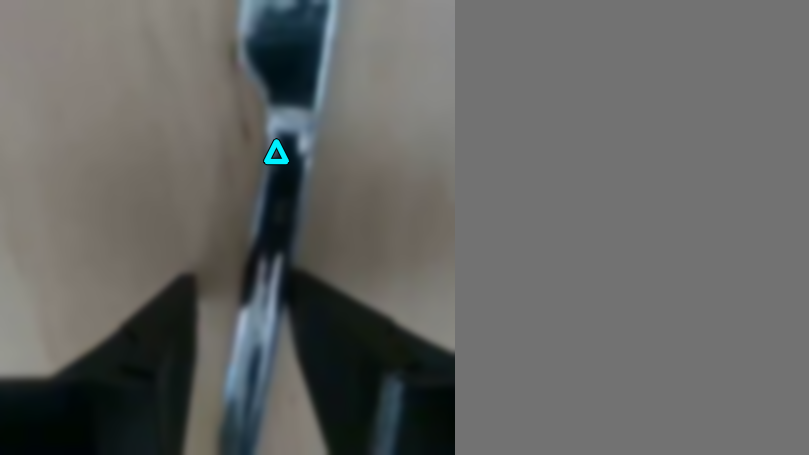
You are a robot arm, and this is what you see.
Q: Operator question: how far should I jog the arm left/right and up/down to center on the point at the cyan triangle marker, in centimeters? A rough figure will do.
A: 1 to the right, then 4 up
